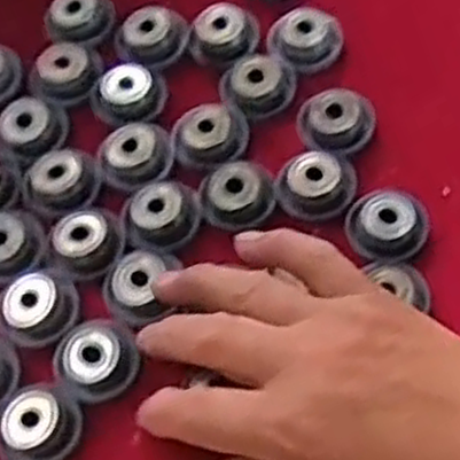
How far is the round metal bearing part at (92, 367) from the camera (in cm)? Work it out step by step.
Edges: (53, 362), (141, 362)
Actual span ≈ 3.5 cm
Span in pixels = 141 - 53 = 88 px
Focal length ≈ 890 px
Depth = focal length · actual span / span in pixels = 890 · 3.5 / 88 = 35.4 cm
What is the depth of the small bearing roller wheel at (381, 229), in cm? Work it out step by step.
Edges: (344, 227), (430, 227)
Actual span ≈ 3.6 cm
Span in pixels = 430 - 344 = 86 px
Depth = focal length · actual span / span in pixels = 890 · 3.6 / 86 = 37.3 cm
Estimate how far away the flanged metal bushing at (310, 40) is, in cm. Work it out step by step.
Edges: (267, 41), (344, 41)
Actual span ≈ 3.6 cm
Span in pixels = 344 - 267 = 77 px
Depth = focal length · actual span / span in pixels = 890 · 3.6 / 77 = 41.6 cm
